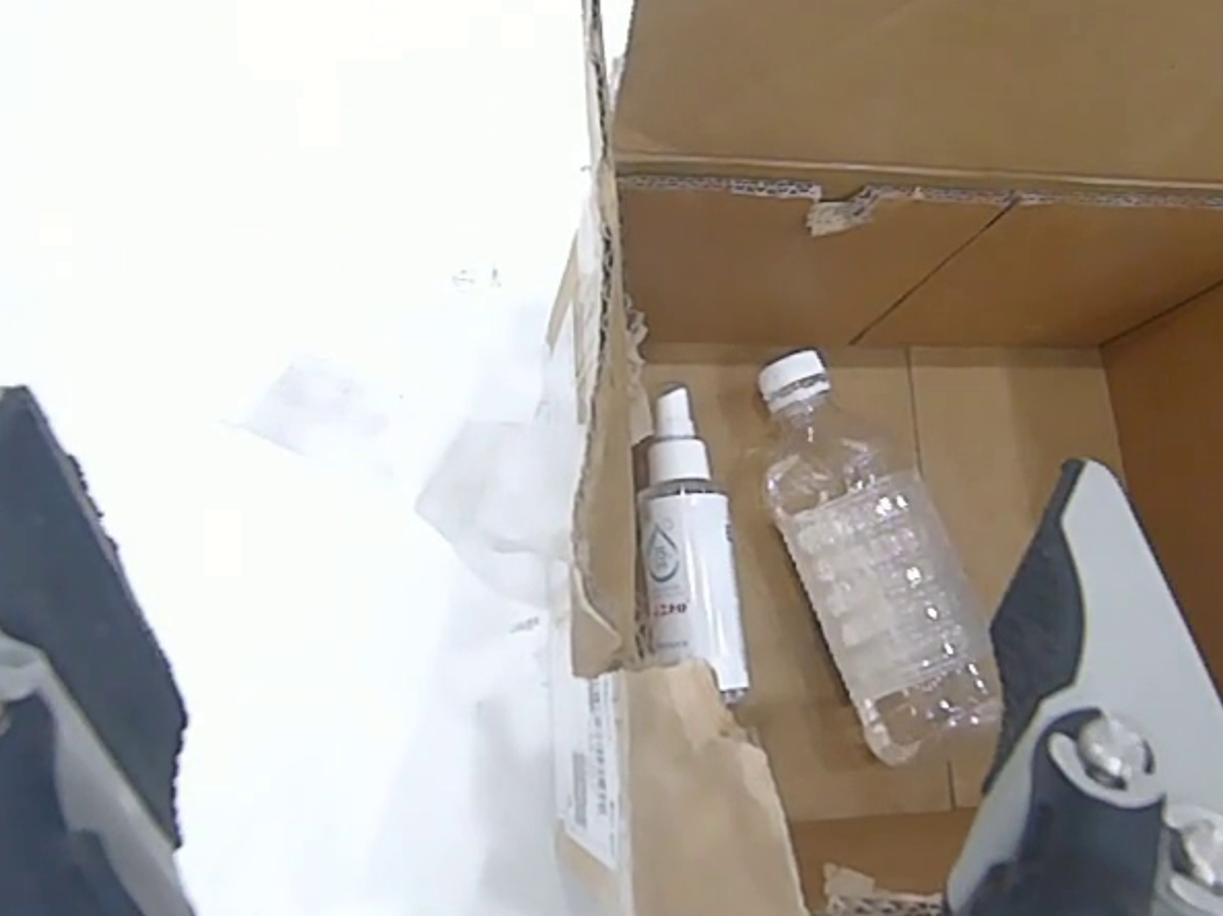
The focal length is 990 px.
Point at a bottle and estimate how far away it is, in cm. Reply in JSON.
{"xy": [906, 634], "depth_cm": 40.9}
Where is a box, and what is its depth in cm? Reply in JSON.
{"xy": [1044, 126], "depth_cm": 32.6}
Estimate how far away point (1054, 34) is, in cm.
29.3
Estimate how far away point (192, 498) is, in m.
0.43
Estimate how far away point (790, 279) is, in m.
0.41
